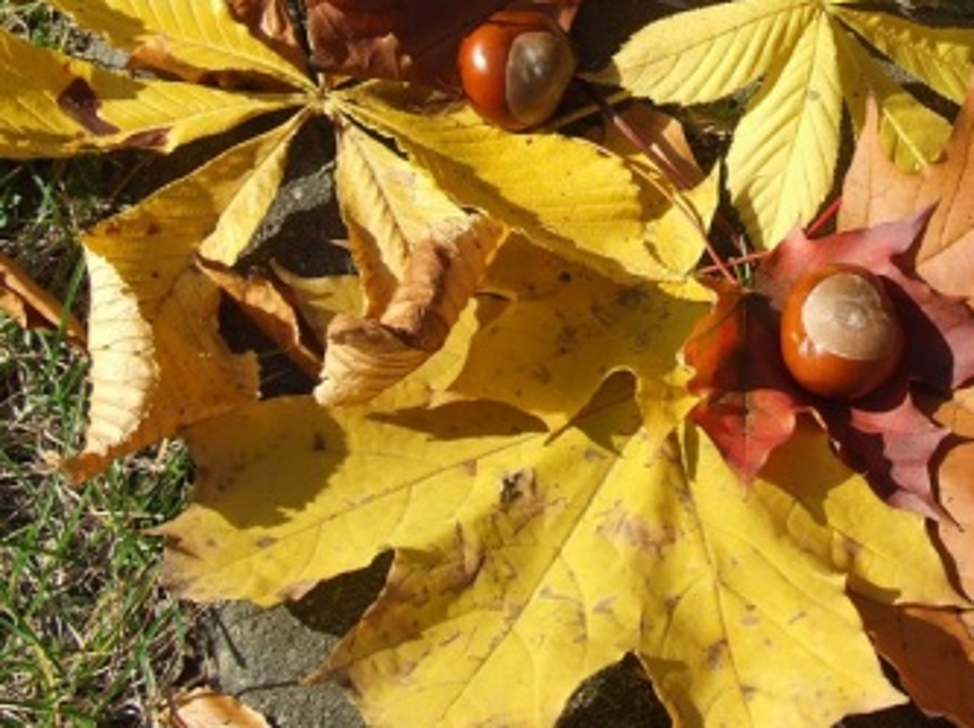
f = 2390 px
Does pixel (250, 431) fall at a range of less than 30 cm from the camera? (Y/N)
N
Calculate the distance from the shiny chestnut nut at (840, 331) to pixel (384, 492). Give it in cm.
11.5 cm
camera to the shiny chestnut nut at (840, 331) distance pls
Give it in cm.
56.1 cm
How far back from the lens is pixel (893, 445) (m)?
0.573 m
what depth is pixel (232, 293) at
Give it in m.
0.603 m
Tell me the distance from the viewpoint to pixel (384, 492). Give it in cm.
57.0 cm
